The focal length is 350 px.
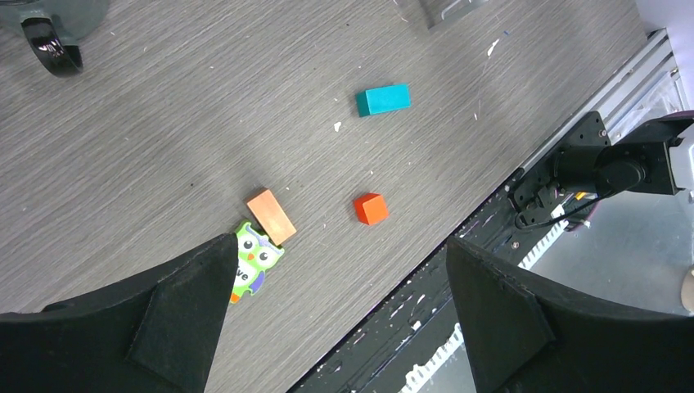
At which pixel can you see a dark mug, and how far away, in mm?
(53, 29), 214 mm

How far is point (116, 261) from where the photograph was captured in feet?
1.001

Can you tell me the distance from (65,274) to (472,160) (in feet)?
1.432

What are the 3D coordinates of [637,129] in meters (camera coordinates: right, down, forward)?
(0.330, -0.079, 0.398)

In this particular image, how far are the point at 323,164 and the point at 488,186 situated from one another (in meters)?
0.227

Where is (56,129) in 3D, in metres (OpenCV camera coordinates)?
(-0.233, -0.055, 0.280)

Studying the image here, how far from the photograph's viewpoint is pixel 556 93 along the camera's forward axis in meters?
0.490

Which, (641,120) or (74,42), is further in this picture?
(641,120)

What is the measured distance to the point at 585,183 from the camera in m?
0.446

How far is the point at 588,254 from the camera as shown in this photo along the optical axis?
0.548m

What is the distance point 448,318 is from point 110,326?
0.440 meters

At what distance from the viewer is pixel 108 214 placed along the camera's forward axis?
11.78 inches

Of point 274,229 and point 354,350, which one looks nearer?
point 274,229

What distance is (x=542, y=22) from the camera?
0.466 metres

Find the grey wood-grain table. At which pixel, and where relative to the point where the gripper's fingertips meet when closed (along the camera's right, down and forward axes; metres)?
(164, 123), offset (-0.158, -0.084, 0.159)

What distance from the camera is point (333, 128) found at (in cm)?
36.9

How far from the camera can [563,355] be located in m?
0.069

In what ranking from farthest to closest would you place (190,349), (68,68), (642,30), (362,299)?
(642,30) → (362,299) → (68,68) → (190,349)

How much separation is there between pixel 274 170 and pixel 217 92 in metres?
0.089
